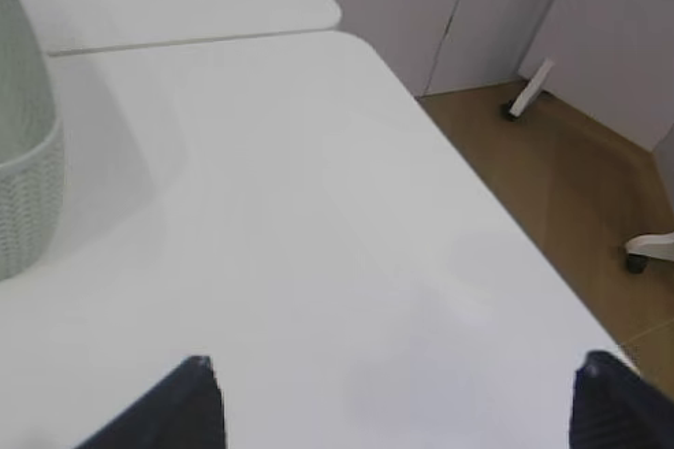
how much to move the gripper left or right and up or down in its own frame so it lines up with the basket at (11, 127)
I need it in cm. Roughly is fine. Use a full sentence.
In gripper coordinates, pointing the fingers straight at the basket at (11, 127) calls for a shift of 22 centimeters left and 4 centimeters down.

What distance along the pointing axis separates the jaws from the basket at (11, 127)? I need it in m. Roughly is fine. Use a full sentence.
The along-axis distance from the fingertips to the basket at (11, 127) works out to 0.29 meters.

